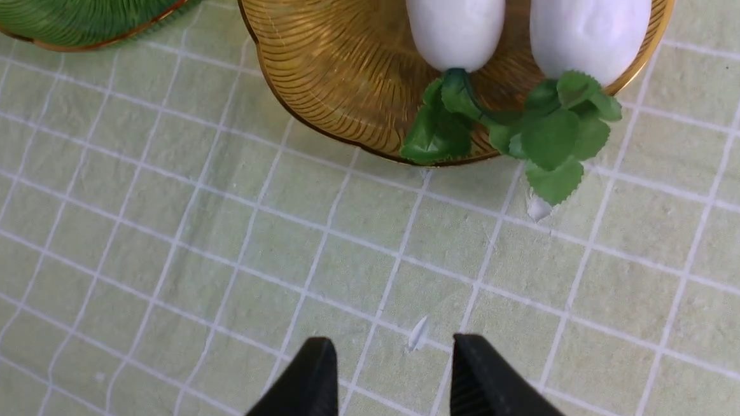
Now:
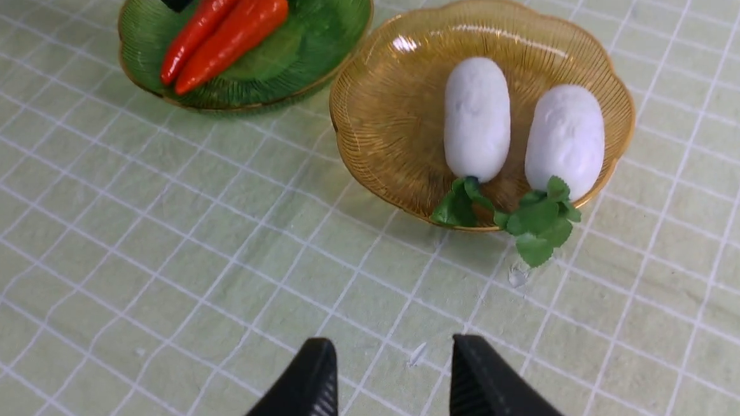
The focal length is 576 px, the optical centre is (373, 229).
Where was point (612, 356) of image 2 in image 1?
[684, 300]
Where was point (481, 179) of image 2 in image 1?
[470, 69]
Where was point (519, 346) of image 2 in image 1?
[550, 303]
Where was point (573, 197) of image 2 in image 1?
[606, 81]
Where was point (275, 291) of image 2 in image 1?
[232, 275]
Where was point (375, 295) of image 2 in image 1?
[354, 261]
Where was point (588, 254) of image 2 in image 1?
[642, 149]
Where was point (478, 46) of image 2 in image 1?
out of view
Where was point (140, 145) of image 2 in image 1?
[40, 104]
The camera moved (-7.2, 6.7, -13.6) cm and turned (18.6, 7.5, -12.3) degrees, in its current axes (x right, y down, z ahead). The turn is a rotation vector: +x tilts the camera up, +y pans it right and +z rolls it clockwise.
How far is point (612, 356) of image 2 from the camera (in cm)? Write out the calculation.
In image 1: (684, 300)
Lens distortion: small
Corrected for the turn = (684, 300) rotated by (-18.6, -7.5, 12.3) degrees = (578, 557)
Shift in y = 557 - 356 = 201 px
Pixels from centre = 557 - 229 = 328 px
Depth = (focal length · move down - pixels from centre · move ahead) / shift = (576 · 6.7 - 328 · (-13.6)) / 201 = (3859.2 - (-4460.8)) / 201 = 8320 / 201 = 41.4 cm
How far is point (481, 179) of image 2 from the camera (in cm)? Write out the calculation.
In image 1: (470, 69)
Lens distortion: small
Corrected for the turn = (470, 69) rotated by (-18.6, -7.5, 12.3) degrees = (403, 275)
Shift in y = 275 - 179 = 96 px
Pixels from centre = 275 - 229 = 46 px
Depth = (focal length · move down - pixels from centre · move ahead) / shift = (576 · 6.7 - 46 · (-13.6)) / 96 = (3859.2 - (-625.6)) / 96 = 4484.8 / 96 = 46.7 cm
